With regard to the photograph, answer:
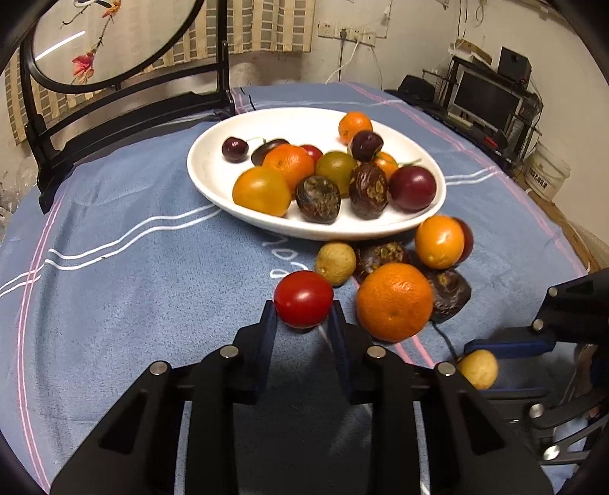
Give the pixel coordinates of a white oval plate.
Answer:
[213,179]

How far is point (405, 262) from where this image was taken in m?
0.143

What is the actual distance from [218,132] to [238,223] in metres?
0.134

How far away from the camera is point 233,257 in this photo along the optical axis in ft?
0.514

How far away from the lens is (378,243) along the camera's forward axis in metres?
0.150

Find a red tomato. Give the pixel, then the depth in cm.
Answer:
[303, 299], 10.8 cm

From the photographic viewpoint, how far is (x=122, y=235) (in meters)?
0.163

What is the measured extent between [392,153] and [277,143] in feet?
0.501

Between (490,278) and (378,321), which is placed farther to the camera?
(490,278)

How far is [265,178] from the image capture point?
14.7 centimetres

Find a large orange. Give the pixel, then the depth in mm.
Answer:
(394, 301), 106 mm

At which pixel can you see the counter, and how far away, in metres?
[114,289], 0.130 metres

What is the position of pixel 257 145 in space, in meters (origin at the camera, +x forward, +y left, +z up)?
(0.254, 0.051, 0.123)

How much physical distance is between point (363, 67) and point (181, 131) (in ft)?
3.638

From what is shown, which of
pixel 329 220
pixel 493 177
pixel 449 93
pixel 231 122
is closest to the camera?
pixel 329 220

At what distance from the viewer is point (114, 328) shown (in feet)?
0.369

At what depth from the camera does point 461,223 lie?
15.1cm

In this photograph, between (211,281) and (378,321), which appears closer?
(378,321)

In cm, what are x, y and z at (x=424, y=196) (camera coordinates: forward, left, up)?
(16.4, -9.8, 4.3)

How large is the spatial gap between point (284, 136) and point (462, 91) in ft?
4.740

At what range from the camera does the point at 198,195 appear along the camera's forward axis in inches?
7.84
